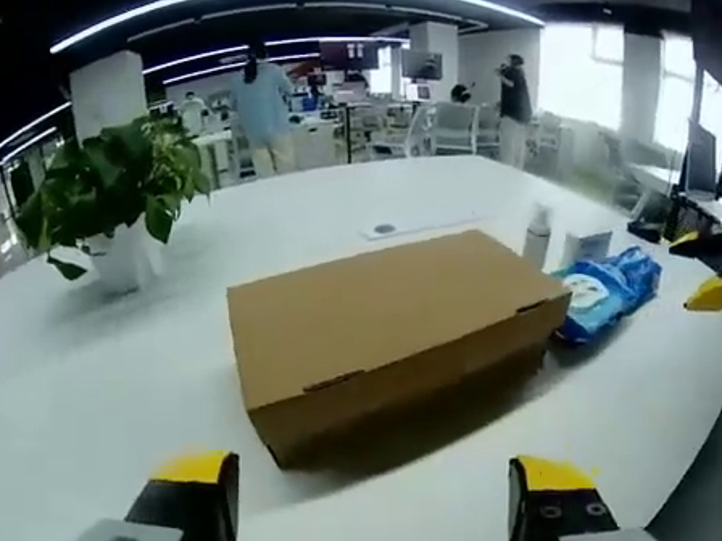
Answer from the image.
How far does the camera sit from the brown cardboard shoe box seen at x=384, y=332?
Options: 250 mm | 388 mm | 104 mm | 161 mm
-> 250 mm
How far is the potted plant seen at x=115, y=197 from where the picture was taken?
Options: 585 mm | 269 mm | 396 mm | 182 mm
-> 396 mm
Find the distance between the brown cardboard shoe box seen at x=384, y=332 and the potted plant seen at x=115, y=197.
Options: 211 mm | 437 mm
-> 437 mm
